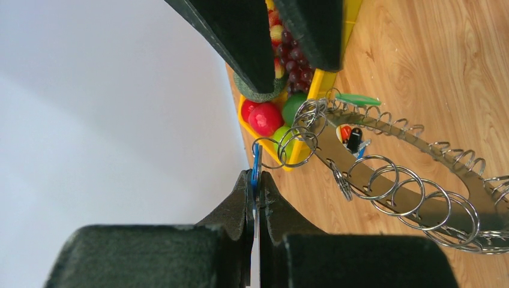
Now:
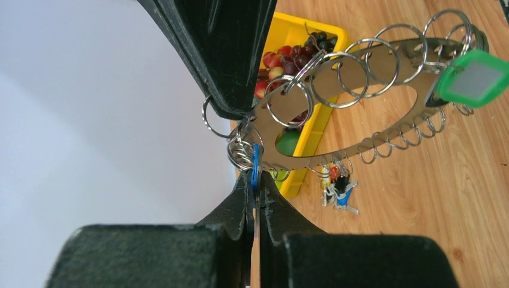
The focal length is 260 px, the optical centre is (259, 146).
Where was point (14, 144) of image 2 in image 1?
[19, 137]
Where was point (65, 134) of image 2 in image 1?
[66, 121]
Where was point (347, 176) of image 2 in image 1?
[359, 134]
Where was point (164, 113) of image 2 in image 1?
[163, 88]
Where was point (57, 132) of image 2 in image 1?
[59, 120]
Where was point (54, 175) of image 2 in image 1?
[65, 163]
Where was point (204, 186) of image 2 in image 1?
[214, 157]
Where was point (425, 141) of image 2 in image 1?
[443, 90]
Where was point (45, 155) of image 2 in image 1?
[51, 144]
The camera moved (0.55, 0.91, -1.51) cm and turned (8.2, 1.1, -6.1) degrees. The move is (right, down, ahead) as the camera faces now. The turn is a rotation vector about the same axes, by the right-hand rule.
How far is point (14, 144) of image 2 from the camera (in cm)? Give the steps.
In image 1: (19, 137)
Lens distortion: small
Corrected for the turn = (19, 137) rotated by (-8.2, -1.1, 6.1) degrees = (10, 148)
Parallax in x = 10 - 14 = -4 px, too small to triangulate
Depth by eye ≈ 60.4 cm
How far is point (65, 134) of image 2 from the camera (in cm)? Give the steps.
In image 1: (66, 121)
Lens distortion: small
Corrected for the turn = (66, 121) rotated by (-8.2, -1.1, 6.1) degrees = (62, 137)
Parallax in x = 62 - 65 = -3 px, too small to triangulate
Depth by eye ≈ 66.0 cm
